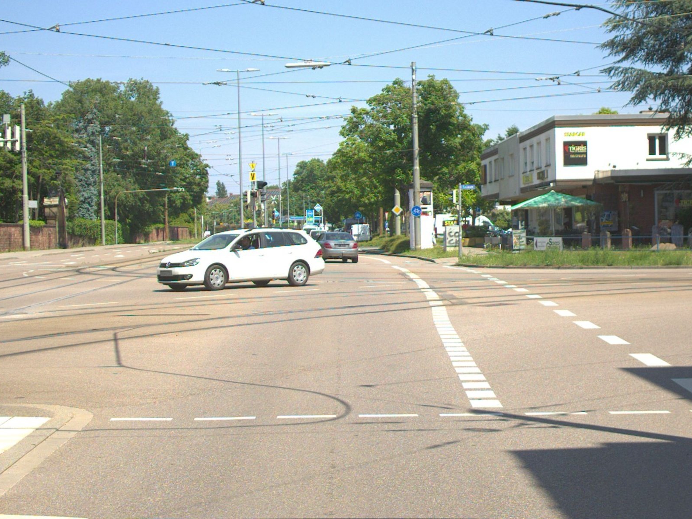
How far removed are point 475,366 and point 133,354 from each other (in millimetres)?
4426

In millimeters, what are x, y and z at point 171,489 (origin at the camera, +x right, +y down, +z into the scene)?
(-1052, 1380, 8977)

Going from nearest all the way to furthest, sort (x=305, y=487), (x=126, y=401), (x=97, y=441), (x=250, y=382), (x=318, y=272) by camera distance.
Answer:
(x=305, y=487) → (x=97, y=441) → (x=126, y=401) → (x=250, y=382) → (x=318, y=272)

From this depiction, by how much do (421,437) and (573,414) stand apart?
5.34 ft

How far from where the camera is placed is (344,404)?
12889mm

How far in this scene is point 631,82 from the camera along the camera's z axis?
64482 millimetres

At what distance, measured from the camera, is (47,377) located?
15260mm

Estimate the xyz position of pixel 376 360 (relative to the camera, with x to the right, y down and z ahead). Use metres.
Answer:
(0.35, 1.15, 17.07)

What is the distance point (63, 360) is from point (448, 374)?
4.81 metres

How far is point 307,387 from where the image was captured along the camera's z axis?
46.7 ft

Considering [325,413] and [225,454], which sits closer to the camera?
[225,454]

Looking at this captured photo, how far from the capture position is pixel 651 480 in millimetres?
9042

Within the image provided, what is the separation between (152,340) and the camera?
2018cm

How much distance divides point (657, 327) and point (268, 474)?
13.1m

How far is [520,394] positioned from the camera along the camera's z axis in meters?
13.4

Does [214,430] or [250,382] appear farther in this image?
[250,382]

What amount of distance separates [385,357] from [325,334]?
3.65 meters

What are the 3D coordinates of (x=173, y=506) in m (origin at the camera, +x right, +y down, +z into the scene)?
(-0.98, 1.38, 8.38)

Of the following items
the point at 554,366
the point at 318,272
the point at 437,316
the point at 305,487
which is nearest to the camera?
the point at 305,487

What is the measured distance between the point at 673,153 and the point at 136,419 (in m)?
67.5

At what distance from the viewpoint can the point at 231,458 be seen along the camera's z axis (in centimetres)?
997

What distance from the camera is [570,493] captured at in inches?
341

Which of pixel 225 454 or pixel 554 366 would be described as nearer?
pixel 225 454
